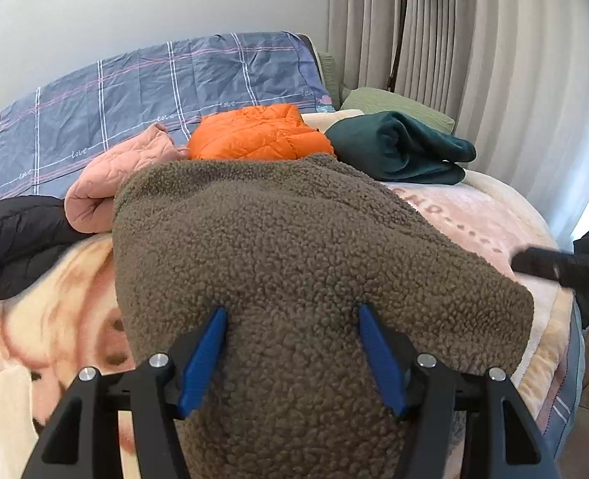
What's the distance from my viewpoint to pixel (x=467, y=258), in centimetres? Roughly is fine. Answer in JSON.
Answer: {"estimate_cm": 13}
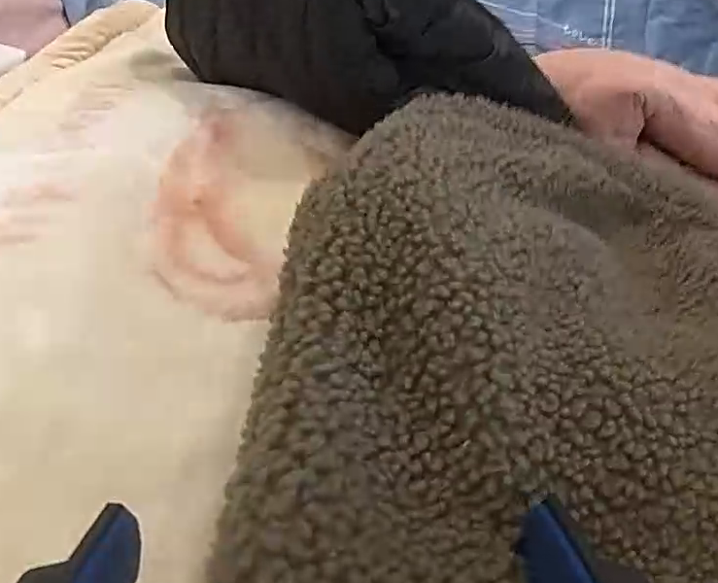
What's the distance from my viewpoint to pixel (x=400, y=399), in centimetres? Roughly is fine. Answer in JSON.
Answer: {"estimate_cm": 13}
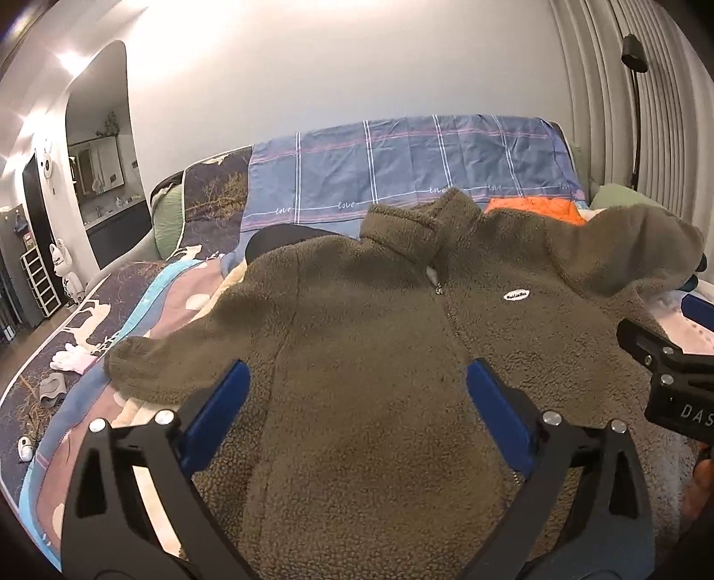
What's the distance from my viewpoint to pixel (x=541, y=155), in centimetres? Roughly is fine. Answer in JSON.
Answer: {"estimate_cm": 88}
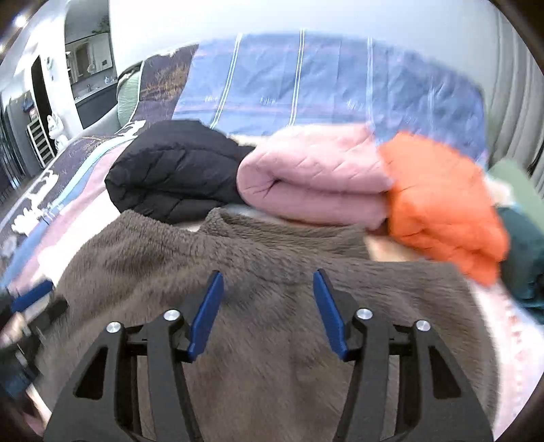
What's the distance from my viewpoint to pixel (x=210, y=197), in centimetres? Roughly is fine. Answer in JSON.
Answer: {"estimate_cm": 27}
